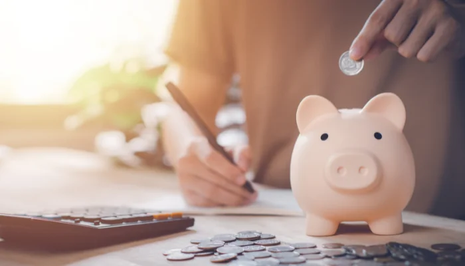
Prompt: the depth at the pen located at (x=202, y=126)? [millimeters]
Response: 870 mm

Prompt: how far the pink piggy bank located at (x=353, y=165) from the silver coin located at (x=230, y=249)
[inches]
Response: 5.2 in

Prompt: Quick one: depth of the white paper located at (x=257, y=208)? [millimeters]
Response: 843 mm

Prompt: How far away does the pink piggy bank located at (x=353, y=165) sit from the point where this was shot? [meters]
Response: 0.681 m

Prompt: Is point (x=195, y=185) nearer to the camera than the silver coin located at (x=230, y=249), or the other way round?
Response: The silver coin located at (x=230, y=249)

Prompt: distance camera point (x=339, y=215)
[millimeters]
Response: 704 mm

